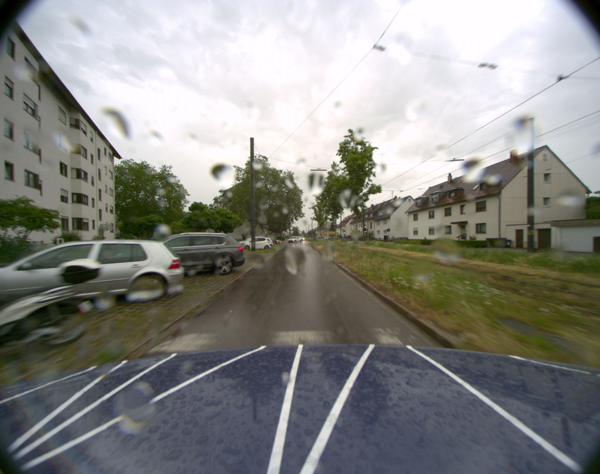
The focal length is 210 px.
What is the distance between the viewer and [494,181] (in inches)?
1015

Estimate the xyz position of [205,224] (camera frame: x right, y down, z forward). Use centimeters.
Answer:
(-1017, -161, 2234)

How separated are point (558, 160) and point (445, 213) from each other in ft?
40.2

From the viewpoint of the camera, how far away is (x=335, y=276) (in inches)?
323

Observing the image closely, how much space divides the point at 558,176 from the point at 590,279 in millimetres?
26585

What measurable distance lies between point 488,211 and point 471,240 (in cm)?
502

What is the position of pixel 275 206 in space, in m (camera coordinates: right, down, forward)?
(-5.77, -7.41, 48.15)

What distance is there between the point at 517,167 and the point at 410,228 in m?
19.8

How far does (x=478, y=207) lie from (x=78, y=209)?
47.8 metres

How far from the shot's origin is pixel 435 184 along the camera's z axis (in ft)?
140

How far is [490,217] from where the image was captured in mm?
25388

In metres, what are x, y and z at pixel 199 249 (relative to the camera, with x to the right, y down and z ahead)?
(-3.80, 0.38, 7.88)

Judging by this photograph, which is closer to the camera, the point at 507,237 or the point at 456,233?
the point at 507,237

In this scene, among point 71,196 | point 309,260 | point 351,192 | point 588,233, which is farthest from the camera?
point 71,196

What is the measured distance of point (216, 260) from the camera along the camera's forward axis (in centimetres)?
817

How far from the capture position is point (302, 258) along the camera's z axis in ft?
49.2

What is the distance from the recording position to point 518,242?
2279cm

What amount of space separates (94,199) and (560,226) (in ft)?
161

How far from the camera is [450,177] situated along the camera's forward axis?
3756 cm

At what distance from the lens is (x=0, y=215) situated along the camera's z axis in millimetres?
10473

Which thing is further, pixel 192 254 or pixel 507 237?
pixel 507 237

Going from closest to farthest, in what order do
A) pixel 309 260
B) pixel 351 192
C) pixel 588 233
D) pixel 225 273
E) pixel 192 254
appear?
pixel 192 254, pixel 225 273, pixel 351 192, pixel 309 260, pixel 588 233

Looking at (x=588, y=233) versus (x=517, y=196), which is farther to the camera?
(x=517, y=196)
